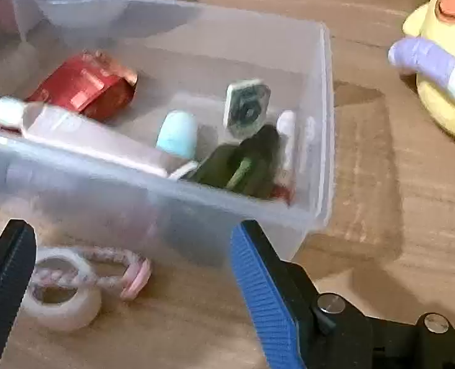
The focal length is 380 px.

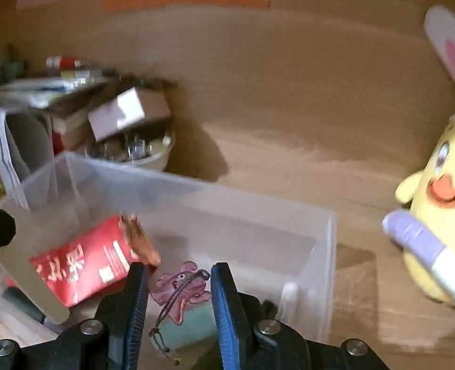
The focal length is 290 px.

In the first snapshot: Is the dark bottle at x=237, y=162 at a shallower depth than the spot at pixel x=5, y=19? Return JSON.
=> {"value": true}
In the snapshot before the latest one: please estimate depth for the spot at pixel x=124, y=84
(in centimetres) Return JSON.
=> {"value_cm": 25.8}
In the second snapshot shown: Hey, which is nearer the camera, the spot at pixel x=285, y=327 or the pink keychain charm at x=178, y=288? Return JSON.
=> {"value": "spot at pixel x=285, y=327"}
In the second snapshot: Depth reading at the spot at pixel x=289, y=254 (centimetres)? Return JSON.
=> {"value_cm": 23.9}
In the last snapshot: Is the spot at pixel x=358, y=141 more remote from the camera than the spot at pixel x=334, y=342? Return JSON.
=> {"value": true}
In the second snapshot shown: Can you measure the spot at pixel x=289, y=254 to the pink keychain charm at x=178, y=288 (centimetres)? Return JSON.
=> {"value_cm": 13.6}
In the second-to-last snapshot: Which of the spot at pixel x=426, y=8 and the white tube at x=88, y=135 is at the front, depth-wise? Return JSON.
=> {"value": "white tube at x=88, y=135"}
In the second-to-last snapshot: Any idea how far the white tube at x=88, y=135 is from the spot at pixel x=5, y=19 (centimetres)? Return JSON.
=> {"value_cm": 14.5}
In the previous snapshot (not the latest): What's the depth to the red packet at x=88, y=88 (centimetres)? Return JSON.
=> {"value_cm": 24.7}
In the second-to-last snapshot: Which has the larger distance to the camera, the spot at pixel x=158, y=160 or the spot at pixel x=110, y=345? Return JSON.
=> {"value": "spot at pixel x=158, y=160"}
